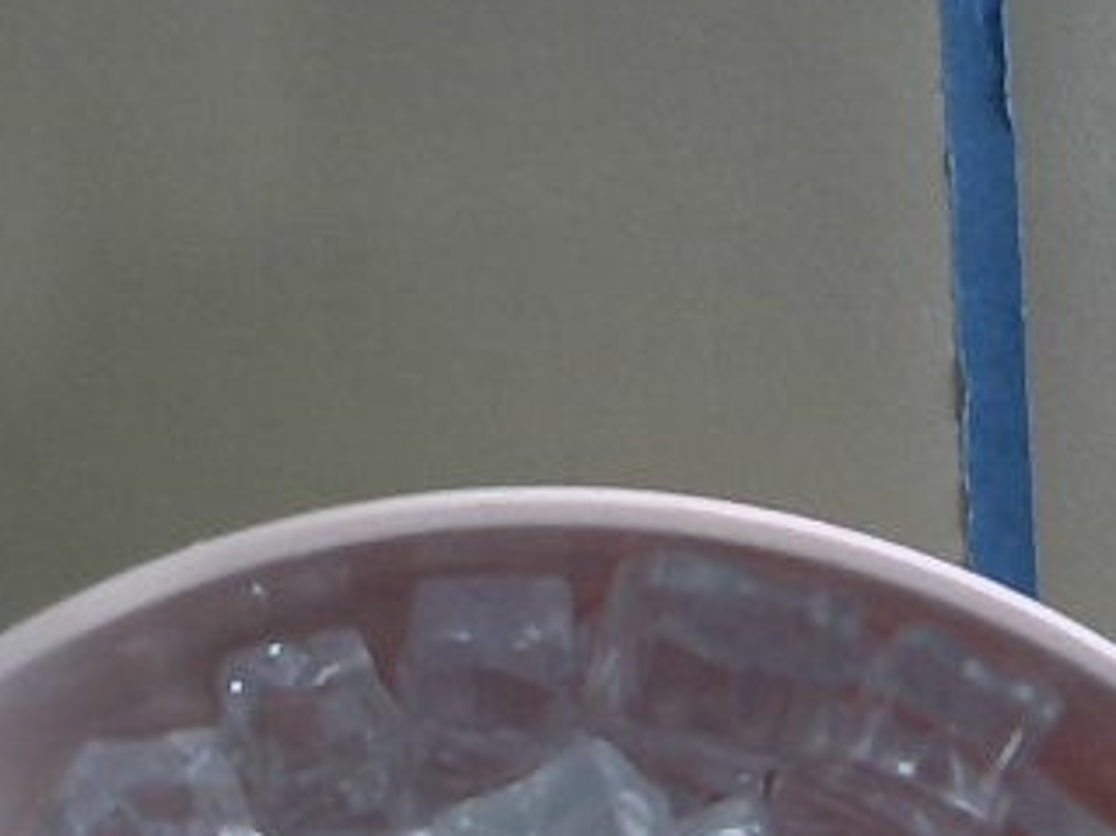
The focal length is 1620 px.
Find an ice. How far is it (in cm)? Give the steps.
Location: (316, 732)
Opposite edges: (297, 640), (339, 835)
Size in the image = sqrt((339 - 297)^2 + (835 - 640)^2) = 199 px
Physical size: about 2.4 cm
Distance from the camera = focal length * physical size / size in the image = 1620 * 2.4 / 199 = 19.5 cm
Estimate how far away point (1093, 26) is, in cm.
24.6
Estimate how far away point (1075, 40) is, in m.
0.246
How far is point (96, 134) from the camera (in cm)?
25.4
